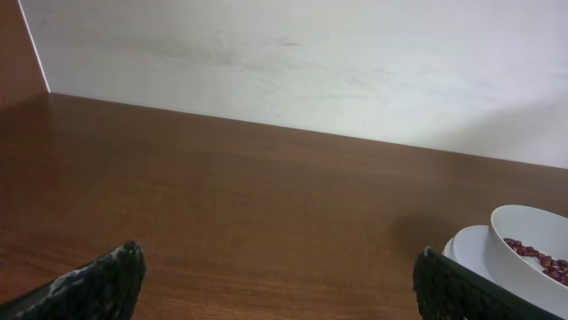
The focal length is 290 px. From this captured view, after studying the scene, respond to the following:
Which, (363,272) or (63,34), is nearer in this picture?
(363,272)

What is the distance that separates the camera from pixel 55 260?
0.273 meters

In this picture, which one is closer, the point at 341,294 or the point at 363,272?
the point at 341,294

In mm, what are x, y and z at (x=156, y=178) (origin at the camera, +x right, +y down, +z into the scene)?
(-181, 25, 408)

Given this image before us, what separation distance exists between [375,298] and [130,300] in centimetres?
25.6

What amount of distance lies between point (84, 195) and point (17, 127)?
25.7 centimetres

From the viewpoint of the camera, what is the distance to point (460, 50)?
531 mm

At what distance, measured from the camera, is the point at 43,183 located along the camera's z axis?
367 mm

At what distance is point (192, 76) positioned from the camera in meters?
0.599

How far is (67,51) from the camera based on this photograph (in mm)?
595

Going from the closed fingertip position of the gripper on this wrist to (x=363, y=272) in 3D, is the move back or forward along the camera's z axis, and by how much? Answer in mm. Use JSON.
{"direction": "forward", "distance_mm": 213}

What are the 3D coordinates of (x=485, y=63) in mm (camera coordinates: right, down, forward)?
(378, -183, 538)

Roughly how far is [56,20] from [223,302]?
0.647 meters

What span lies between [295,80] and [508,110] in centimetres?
43.5

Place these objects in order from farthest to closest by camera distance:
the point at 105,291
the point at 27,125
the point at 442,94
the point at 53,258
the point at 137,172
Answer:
the point at 442,94 > the point at 27,125 > the point at 137,172 > the point at 53,258 > the point at 105,291

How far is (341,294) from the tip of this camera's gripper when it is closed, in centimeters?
21.7

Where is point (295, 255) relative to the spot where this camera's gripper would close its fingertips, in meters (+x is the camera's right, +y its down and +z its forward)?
(0.013, 0.070, 0.221)

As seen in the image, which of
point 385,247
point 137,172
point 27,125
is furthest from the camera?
point 27,125

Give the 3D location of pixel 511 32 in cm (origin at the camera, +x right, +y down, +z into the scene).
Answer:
(40.7, -22.9, 51.0)

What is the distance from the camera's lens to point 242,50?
566 millimetres

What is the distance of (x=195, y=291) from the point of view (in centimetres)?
26.4

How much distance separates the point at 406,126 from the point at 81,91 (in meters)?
0.715

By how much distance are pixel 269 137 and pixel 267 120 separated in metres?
0.072

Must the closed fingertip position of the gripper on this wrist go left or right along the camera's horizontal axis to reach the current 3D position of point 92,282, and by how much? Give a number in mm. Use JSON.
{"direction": "left", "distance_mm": 46}

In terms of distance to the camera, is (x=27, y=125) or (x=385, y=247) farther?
(x=27, y=125)

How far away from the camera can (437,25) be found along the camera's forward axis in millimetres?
515

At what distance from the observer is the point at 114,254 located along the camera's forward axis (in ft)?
0.266
